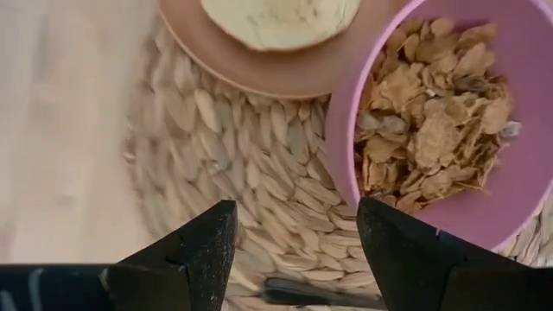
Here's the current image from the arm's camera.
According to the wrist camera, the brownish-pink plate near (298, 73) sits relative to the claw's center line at 0.041 m up.
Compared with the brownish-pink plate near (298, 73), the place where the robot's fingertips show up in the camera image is lower.
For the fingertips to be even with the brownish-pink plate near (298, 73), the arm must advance 0.118 m.
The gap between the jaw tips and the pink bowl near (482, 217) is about 0.125 m.
